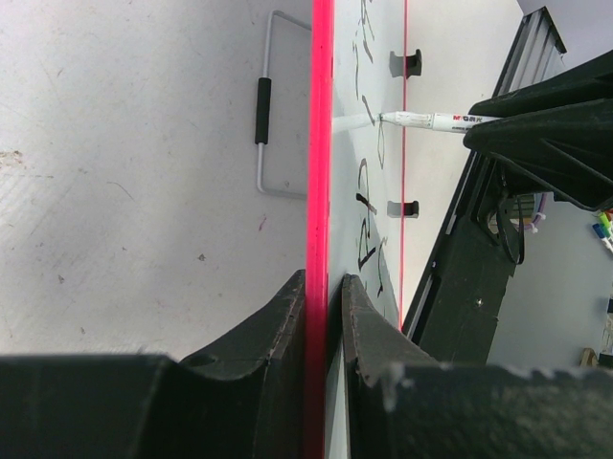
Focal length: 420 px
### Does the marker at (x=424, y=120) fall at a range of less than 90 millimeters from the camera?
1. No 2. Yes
1

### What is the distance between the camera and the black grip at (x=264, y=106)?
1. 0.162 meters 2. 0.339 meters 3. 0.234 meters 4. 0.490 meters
2

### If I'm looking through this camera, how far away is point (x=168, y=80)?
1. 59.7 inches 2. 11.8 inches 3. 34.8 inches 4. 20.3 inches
2

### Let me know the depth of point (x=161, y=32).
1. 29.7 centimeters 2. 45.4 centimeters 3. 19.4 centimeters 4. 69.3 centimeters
1

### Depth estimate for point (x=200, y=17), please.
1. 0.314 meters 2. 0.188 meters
1

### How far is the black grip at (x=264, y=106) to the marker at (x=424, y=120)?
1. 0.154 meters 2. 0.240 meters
1

